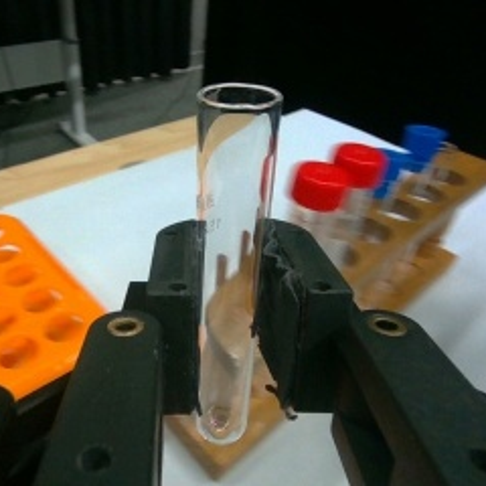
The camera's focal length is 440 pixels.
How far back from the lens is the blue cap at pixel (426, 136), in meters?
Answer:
0.207 m
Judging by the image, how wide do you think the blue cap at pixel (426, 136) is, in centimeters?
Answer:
1.7 cm
